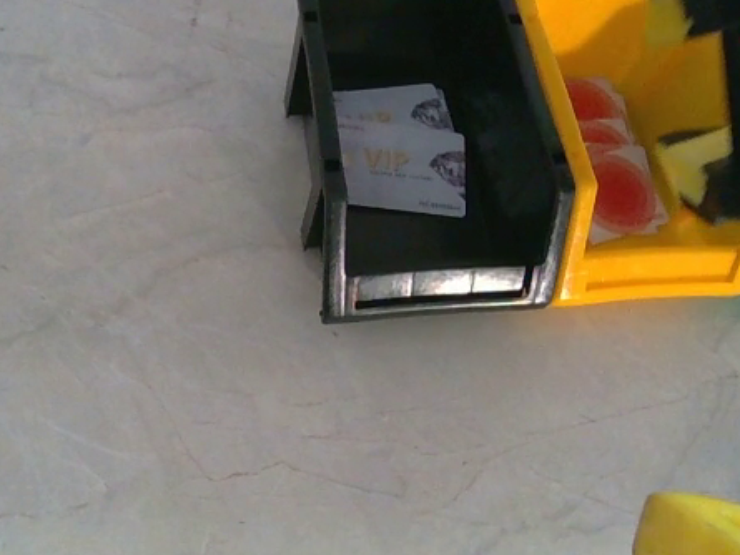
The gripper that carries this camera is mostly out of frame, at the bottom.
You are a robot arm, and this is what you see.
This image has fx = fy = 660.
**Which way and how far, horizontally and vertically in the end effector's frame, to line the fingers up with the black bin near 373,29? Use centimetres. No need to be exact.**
4 cm to the right; 4 cm up

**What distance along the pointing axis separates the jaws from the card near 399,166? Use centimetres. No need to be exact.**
around 31 cm

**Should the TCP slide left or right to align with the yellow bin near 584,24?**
right

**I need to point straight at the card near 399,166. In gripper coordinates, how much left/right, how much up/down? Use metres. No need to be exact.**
0.06 m to the right; 0.03 m down

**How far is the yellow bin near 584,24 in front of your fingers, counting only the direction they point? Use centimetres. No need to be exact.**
around 35 cm

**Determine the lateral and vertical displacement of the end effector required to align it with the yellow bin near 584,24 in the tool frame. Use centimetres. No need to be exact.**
17 cm to the right; 4 cm up

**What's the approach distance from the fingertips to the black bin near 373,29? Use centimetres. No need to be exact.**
around 33 cm

